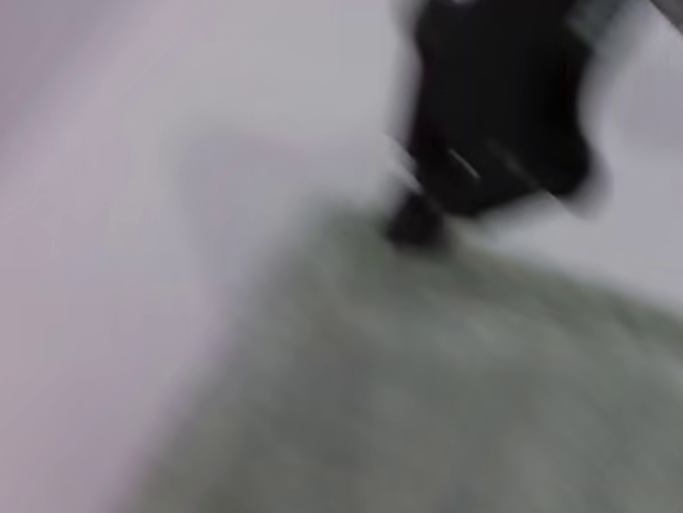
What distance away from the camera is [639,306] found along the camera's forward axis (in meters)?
0.425

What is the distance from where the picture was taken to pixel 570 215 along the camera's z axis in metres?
0.463

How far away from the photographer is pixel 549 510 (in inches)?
14.33

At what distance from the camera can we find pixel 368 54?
542 mm

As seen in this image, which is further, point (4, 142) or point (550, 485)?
point (4, 142)

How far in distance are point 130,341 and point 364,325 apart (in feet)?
0.300

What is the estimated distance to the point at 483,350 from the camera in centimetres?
41.0

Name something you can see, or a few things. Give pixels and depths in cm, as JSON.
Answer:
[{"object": "towel", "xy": [561, 489], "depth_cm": 36.9}]

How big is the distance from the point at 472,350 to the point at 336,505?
0.270 ft

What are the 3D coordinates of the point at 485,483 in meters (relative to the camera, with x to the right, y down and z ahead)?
(0.049, 0.077, 0.371)

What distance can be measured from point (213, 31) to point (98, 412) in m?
0.240

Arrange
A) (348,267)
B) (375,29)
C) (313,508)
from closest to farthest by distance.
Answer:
1. (313,508)
2. (348,267)
3. (375,29)

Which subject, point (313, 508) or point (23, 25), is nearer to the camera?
point (313, 508)

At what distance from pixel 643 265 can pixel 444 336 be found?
91mm

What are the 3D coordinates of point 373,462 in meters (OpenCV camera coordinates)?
(0.011, 0.072, 0.379)

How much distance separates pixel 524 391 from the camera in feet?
1.302

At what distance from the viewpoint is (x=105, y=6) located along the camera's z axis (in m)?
0.531

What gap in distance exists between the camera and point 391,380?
0.402 m
